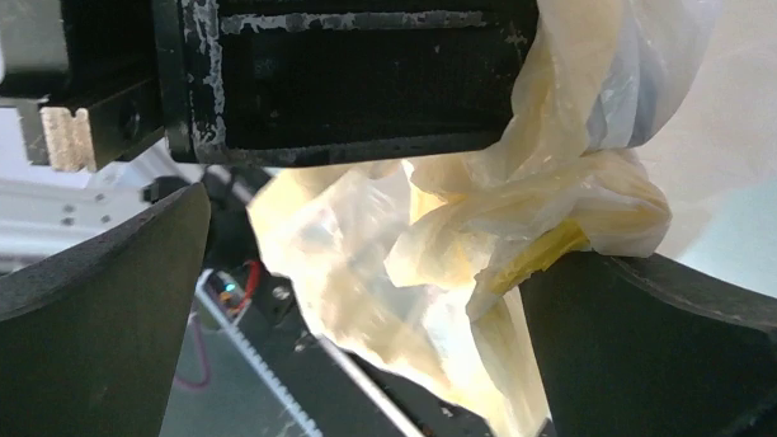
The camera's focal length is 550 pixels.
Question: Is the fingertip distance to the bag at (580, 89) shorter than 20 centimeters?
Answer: Yes

